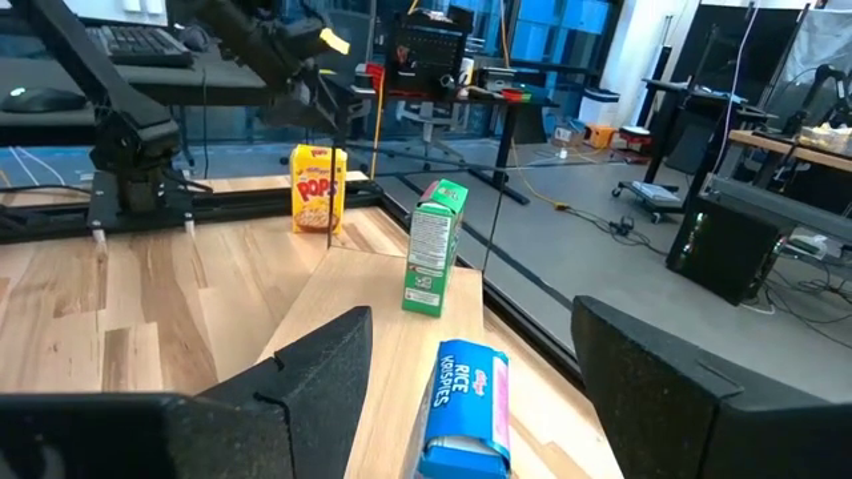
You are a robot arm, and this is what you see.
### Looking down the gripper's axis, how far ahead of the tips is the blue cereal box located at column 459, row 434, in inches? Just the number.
1.6

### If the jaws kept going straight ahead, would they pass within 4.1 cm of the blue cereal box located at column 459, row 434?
No

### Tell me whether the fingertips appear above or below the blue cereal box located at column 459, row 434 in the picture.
Above

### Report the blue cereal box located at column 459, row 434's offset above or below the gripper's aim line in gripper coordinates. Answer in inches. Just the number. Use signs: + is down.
3.1

